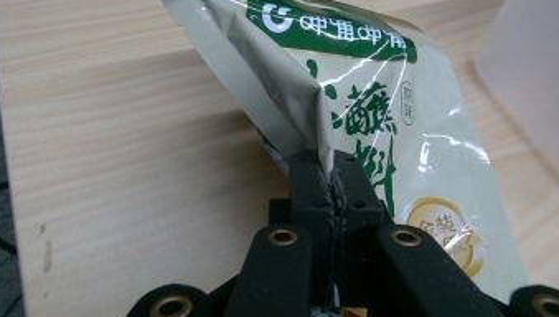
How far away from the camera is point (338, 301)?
0.082m

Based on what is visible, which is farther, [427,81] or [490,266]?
[427,81]

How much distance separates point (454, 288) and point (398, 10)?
0.244m

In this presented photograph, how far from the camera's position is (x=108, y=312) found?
14.7cm

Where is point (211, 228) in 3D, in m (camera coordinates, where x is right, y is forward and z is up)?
(-0.031, 0.167, -0.032)

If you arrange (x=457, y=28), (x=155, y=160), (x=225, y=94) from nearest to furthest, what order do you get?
(x=155, y=160)
(x=225, y=94)
(x=457, y=28)

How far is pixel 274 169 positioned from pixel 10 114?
0.450 feet

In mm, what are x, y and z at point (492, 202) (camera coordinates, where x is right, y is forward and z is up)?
(94, 154, -19)

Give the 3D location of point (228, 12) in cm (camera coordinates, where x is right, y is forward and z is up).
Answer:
(-1.6, 11.2, 4.6)

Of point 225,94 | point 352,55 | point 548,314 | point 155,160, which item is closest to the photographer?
point 548,314

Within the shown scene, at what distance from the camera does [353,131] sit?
13.0 cm

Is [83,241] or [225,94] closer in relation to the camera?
[83,241]

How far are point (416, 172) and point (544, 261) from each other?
9.9 cm

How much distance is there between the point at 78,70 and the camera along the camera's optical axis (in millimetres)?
203

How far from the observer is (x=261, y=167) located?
18.5 centimetres

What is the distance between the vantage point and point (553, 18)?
17.2cm

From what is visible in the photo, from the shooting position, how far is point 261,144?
19.1cm

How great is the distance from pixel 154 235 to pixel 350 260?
0.110 metres

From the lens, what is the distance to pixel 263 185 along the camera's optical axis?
18.1 cm

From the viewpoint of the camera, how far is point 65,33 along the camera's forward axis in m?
0.214

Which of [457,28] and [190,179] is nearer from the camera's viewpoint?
[190,179]

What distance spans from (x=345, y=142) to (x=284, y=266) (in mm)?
71

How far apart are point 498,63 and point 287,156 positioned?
0.165 m
